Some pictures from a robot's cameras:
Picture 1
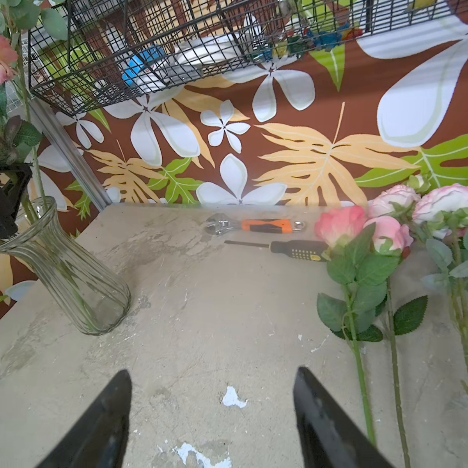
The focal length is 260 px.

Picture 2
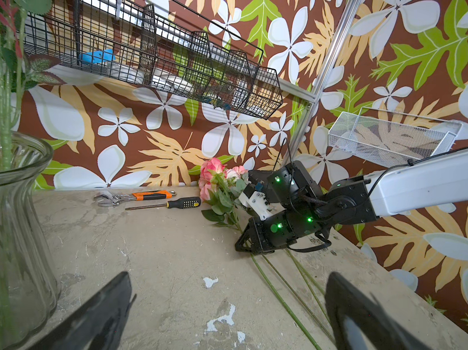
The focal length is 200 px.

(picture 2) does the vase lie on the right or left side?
Left

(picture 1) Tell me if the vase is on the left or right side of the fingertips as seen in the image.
Left

